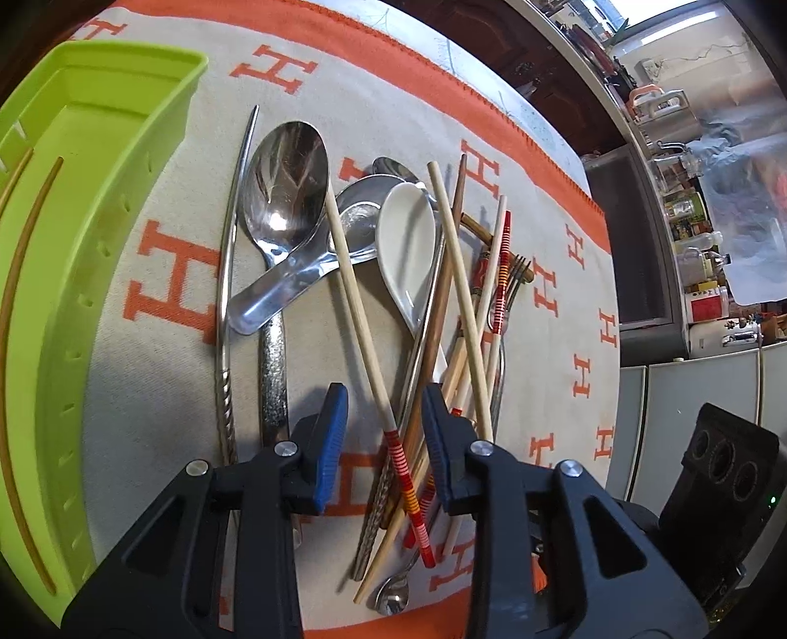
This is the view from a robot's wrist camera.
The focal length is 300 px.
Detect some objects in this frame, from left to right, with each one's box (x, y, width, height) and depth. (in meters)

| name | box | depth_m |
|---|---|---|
| large metal spoon | [228, 175, 174, 160] | 0.150 |
| large metal spoon | [240, 122, 88, 325] | 0.119 |
| wooden chopstick | [353, 444, 76, 160] | 0.144 |
| small metal spoon | [372, 156, 65, 54] | 0.157 |
| white ceramic spoon | [375, 182, 72, 199] | 0.150 |
| wooden chopstick | [442, 205, 69, 352] | 0.191 |
| wooden chopstick | [442, 253, 46, 152] | 0.162 |
| wooden chopstick | [449, 195, 58, 216] | 0.180 |
| wooden chopstick | [461, 212, 74, 71] | 0.184 |
| metal fork | [490, 256, 40, 178] | 0.205 |

